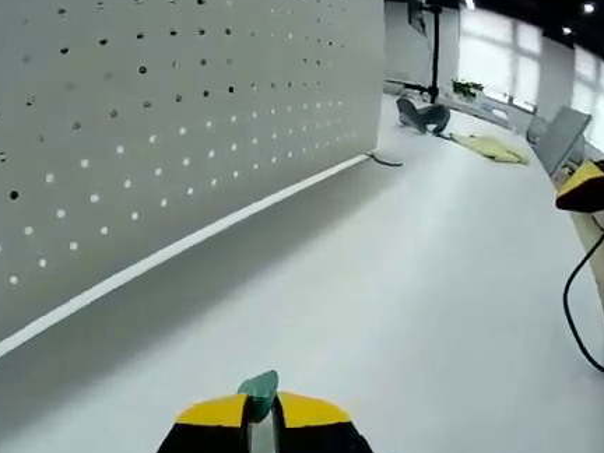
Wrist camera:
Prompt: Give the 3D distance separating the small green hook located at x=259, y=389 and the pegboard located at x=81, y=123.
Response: 0.180 metres

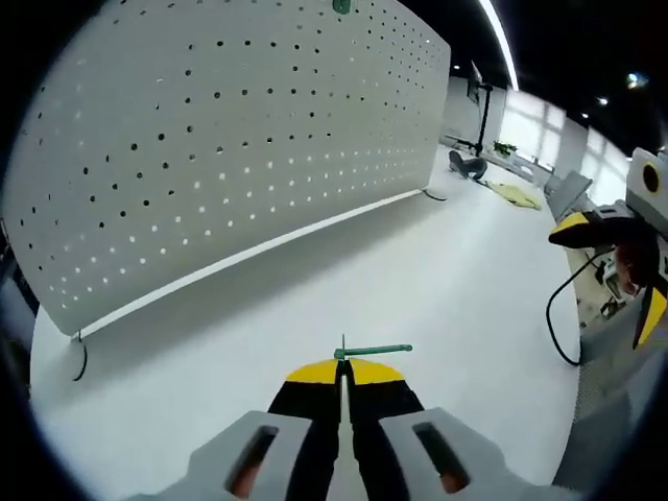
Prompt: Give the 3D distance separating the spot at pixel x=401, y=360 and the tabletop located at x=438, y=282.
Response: 0.114 metres

